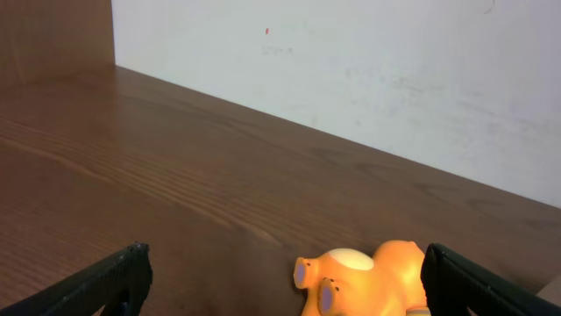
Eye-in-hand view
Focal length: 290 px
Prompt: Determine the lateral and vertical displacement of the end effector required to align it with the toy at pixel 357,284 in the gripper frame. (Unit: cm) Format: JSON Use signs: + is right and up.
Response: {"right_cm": 5.8, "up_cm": -10.9}

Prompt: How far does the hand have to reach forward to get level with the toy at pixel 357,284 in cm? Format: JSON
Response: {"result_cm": 8.1}

